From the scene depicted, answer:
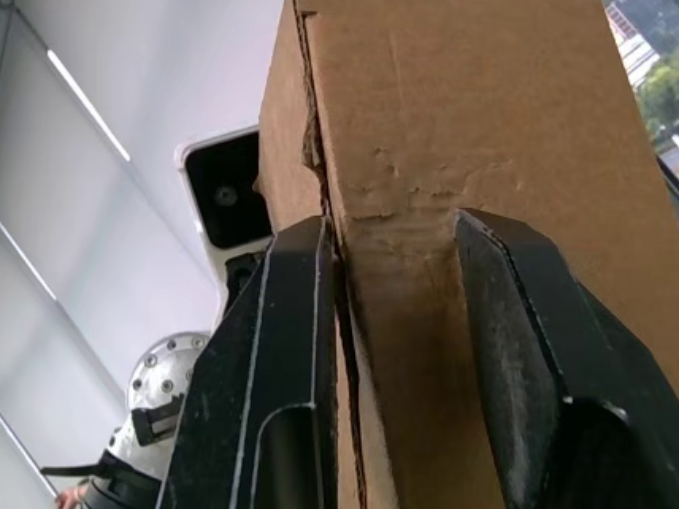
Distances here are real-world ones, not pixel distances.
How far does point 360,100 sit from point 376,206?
1.9cm

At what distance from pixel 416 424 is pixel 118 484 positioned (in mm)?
222

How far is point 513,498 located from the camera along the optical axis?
0.073 meters

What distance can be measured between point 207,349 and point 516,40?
0.084 metres

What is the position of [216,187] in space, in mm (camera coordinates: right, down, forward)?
(-42, -23, 213)

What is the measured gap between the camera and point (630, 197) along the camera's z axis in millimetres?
116

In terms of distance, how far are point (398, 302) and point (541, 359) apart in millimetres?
34

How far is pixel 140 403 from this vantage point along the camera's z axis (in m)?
0.277

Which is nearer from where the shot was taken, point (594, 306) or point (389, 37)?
point (594, 306)

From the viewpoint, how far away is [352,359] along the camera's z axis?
10.0cm

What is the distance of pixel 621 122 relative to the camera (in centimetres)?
11.9

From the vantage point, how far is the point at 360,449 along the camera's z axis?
10.2 cm

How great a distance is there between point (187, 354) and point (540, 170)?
0.216 metres

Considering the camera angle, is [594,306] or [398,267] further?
[398,267]

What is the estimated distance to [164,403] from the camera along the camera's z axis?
0.271m

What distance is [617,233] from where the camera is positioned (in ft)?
0.370

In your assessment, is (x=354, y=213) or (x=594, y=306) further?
(x=354, y=213)

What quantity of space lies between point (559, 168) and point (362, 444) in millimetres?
59

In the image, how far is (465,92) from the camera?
108mm

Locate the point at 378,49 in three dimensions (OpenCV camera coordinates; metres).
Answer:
(0.007, -0.036, 0.105)

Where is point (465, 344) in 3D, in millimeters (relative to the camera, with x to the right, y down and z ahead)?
(19, 14, 96)
